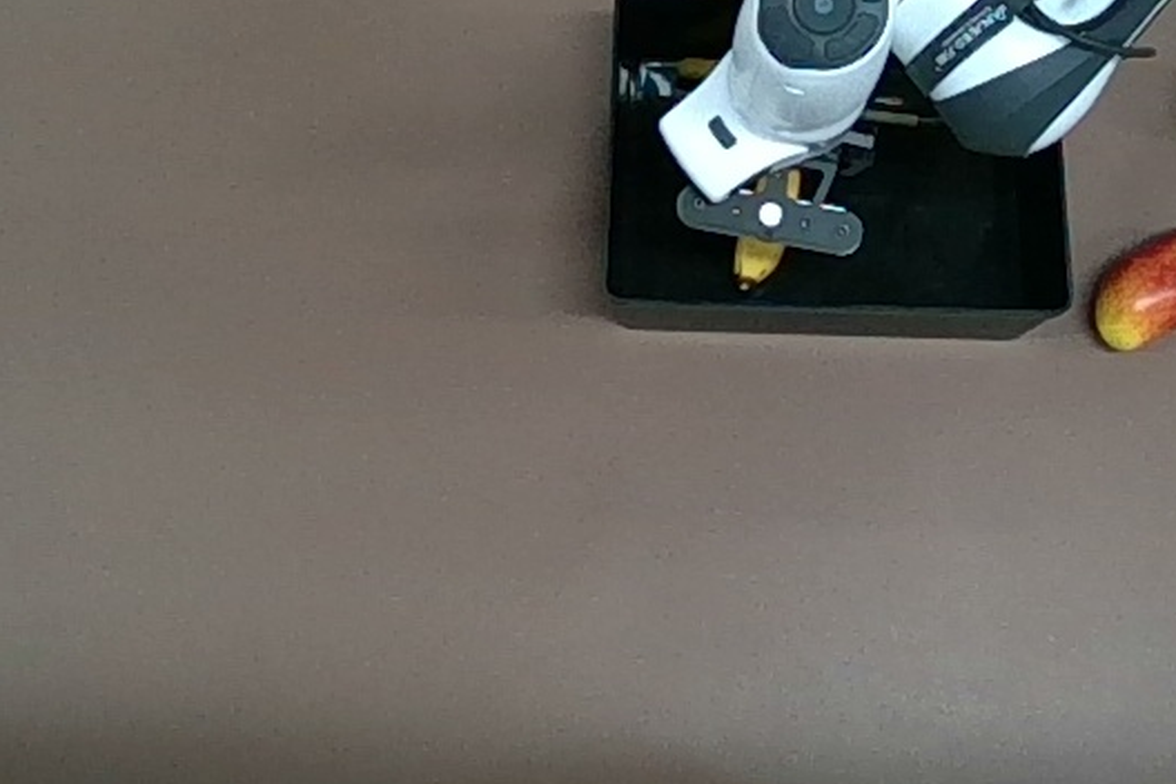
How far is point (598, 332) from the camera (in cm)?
109.0
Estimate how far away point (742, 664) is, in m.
1.015
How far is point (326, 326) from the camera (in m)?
1.092
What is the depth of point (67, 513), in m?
1.045
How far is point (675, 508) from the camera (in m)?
1.049
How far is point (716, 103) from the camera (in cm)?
90.6
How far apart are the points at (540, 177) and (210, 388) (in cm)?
29.4
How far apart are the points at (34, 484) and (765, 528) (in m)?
0.529
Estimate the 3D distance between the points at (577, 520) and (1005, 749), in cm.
33.4
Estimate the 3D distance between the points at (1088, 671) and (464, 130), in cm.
60.9
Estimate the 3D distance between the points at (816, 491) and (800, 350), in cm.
10.5
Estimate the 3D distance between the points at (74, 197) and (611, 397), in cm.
44.6
